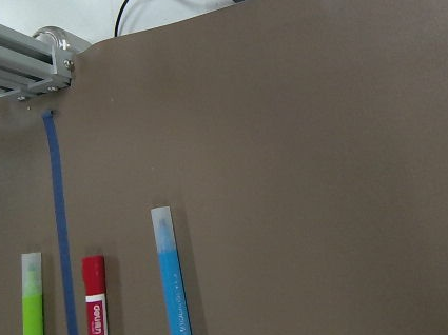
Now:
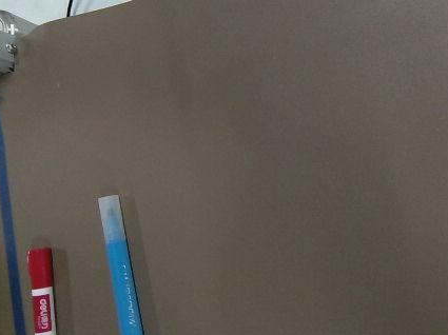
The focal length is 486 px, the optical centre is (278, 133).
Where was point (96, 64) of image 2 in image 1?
[149, 81]
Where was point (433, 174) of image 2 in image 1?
out of view
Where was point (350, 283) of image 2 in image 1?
[397, 298]
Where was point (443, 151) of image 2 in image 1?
out of view
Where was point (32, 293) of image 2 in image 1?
[86, 299]
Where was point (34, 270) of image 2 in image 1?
[87, 277]
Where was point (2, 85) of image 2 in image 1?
[59, 100]
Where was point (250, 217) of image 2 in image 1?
[298, 230]
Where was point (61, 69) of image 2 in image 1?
[116, 84]
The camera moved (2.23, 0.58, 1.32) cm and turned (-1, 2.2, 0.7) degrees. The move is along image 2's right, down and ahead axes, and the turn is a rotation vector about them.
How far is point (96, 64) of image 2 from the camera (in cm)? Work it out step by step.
Match in image 1: (149, 81)
Lens distortion: small
Corrected for the turn = (149, 81) rotated by (1, -2.2, -0.7) degrees = (128, 73)
Parallax in x = 128 - 96 = 32 px
Pixels from centre = 128 - 278 = -150 px
Depth = (focal length * move right - pixels from centre * move ahead) / parallax = (486 * 2.23 - (-150) * 1.32) / 32 = (1083.78 - (-198)) / 32 = 1281.78 / 32 = 40.1 cm
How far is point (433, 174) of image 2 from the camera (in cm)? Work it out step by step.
Match in image 1: out of view, so can't triangulate
Depth: about 32.9 cm
